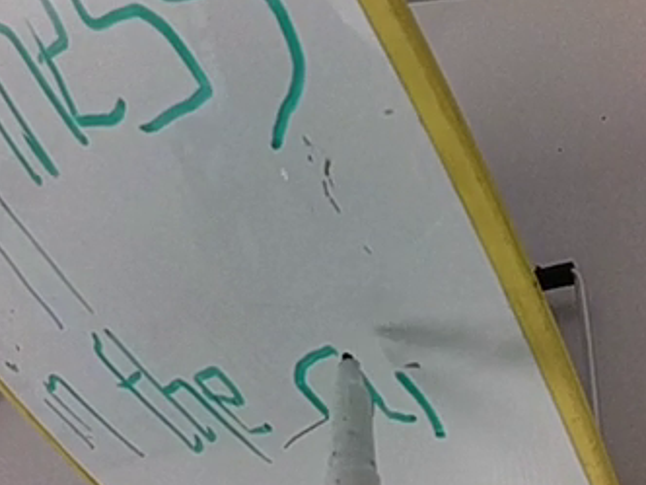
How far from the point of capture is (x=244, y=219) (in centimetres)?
14.1

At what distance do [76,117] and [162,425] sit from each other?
0.357 ft

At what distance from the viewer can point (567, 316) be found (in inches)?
11.55

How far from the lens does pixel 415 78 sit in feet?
0.356

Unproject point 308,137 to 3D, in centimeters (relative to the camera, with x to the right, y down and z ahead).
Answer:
(-0.3, -1.9, 12.3)

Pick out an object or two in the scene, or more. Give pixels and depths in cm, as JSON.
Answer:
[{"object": "slim white marker", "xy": [351, 474], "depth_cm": 11.2}]

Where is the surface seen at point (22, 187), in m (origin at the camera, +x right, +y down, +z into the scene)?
(-0.079, -0.015, 0.164)

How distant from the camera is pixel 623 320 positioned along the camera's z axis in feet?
0.904

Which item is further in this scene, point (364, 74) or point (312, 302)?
point (312, 302)

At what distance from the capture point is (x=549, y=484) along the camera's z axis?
15.4 centimetres

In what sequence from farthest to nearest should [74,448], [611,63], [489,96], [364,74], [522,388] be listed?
[489,96] → [611,63] → [74,448] → [522,388] → [364,74]

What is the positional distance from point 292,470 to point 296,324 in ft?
0.207

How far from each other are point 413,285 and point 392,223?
1.5 centimetres

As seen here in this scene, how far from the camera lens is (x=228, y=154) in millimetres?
133

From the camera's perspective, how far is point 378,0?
10.3 cm

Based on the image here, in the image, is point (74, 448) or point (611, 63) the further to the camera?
point (611, 63)

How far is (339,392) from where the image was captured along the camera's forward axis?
0.132m

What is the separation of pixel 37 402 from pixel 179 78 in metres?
0.164
